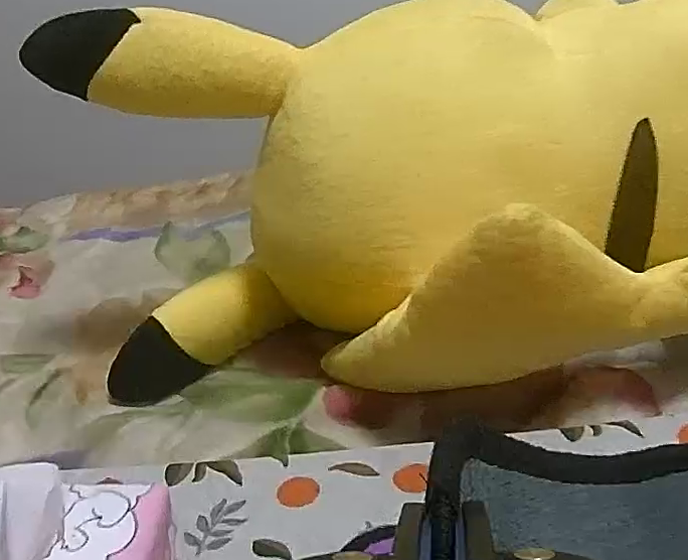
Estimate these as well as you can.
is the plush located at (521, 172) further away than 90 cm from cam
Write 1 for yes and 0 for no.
0
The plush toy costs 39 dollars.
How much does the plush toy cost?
39 dollars
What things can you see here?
Yellow plush toy, patterned fabrics, pink-and-white packet, dark gripper part
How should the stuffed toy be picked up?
Grip it gently around its soft body rather than pulling on an ear.
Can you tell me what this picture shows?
A big yellow plush toy with black-tipped ears lies on its side on a floral fabric, with a pink-and-white packet and a dark-edged gripper part in the foreground.
